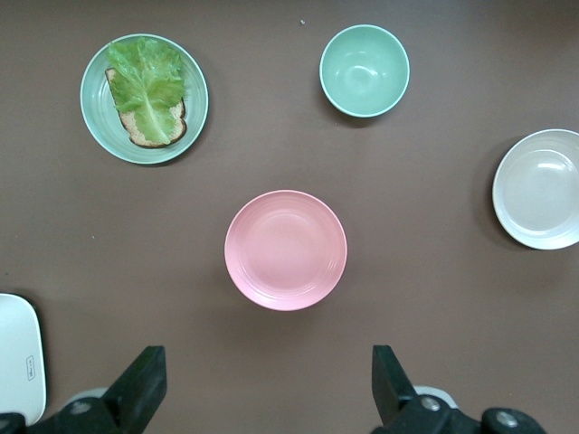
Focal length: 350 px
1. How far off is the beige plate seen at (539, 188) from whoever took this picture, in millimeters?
577 millimeters
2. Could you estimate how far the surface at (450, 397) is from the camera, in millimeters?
612 millimeters
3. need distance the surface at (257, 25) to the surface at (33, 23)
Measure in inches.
14.1 inches
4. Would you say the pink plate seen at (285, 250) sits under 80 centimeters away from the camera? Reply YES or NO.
YES
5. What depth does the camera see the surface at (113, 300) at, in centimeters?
59.6 centimeters
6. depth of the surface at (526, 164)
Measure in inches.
22.5 inches
